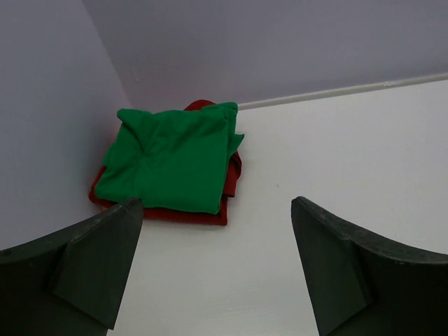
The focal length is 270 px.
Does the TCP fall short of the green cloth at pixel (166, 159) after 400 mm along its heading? No
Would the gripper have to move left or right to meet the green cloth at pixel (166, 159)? Hmm, left.
